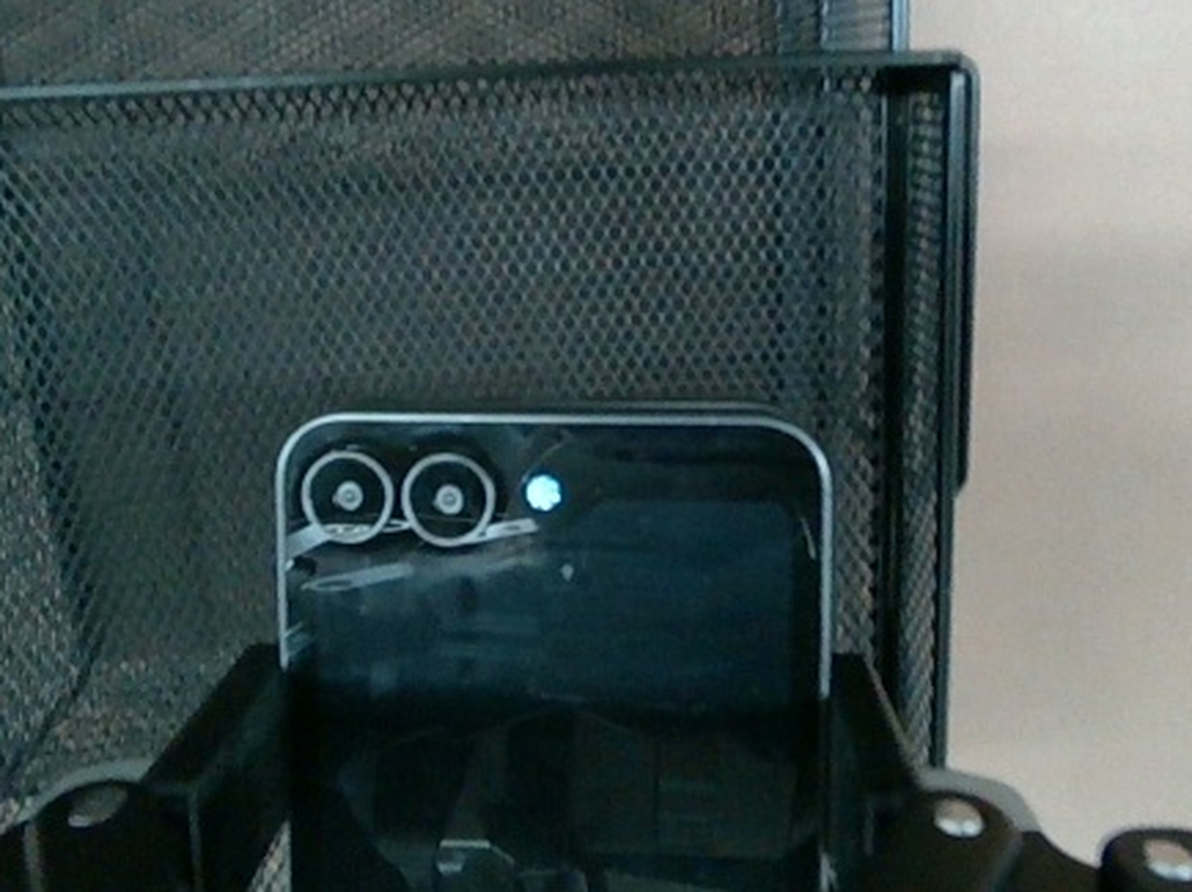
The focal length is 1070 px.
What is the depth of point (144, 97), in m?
0.17
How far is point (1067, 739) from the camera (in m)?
0.39
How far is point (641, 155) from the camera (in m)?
0.24
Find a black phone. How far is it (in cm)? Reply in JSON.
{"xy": [558, 616], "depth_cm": 14.1}
